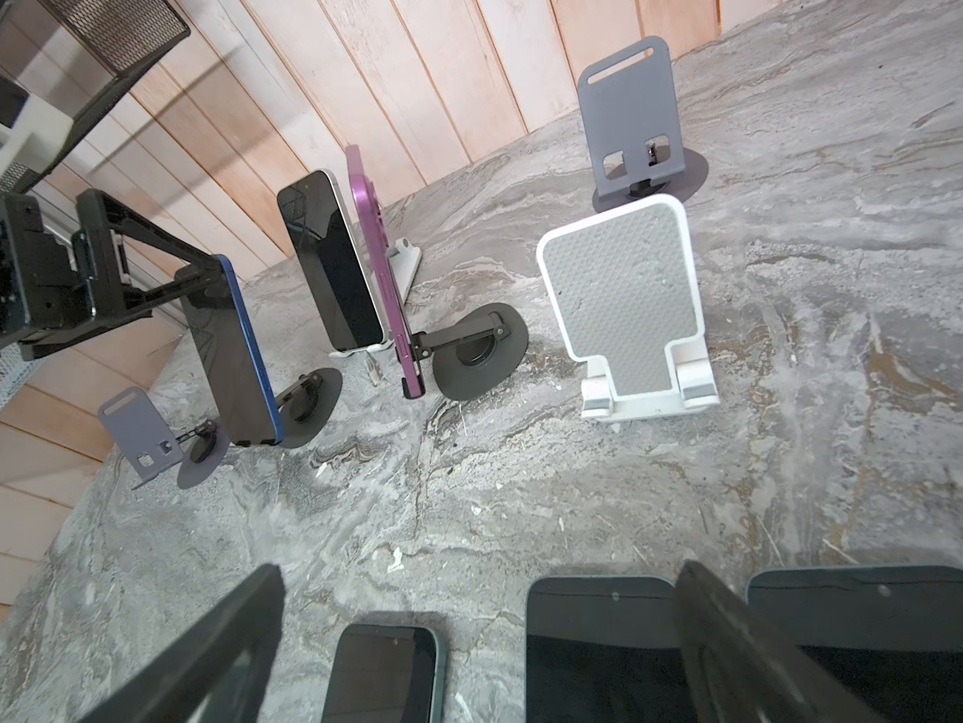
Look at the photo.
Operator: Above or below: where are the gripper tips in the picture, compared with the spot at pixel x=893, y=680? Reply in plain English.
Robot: The gripper tips appear above the spot at pixel x=893, y=680 in the picture.
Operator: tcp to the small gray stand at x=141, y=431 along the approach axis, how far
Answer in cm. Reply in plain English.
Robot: Looking down the gripper's axis, the fingertips are behind the small gray stand at x=141, y=431 by 26.4 cm.
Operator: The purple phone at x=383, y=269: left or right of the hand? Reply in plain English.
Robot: Aligning the TCP with the purple phone at x=383, y=269 requires a shift to the left.
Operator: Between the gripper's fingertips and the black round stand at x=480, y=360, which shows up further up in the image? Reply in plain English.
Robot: The black round stand at x=480, y=360 is further up in the image.
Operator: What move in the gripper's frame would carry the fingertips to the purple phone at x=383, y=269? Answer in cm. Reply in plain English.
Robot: The hand-frame displacement from the fingertips to the purple phone at x=383, y=269 is 4.9 cm to the left, 2.7 cm up and 15.6 cm forward.
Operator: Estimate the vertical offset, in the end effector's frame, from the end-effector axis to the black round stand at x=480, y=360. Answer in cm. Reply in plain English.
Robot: In the gripper's frame, the vertical correction needed to align with the black round stand at x=480, y=360 is 5.6 cm down.
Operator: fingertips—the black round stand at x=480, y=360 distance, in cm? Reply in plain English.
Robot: Measured at the fingertips, my distance to the black round stand at x=480, y=360 is 22.0 cm.
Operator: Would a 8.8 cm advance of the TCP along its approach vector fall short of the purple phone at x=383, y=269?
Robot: Yes
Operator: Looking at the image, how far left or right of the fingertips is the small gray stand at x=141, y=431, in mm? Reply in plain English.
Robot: Seen from the wrist camera, the small gray stand at x=141, y=431 is offset from the fingertips by 325 mm to the left.
